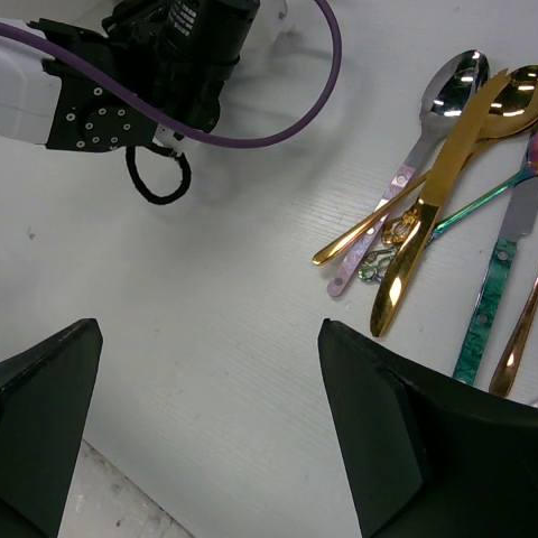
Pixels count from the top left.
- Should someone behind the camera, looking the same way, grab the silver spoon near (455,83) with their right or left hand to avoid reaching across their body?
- Right
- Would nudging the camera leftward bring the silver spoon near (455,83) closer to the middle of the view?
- No
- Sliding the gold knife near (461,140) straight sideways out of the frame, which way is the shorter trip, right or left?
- Right
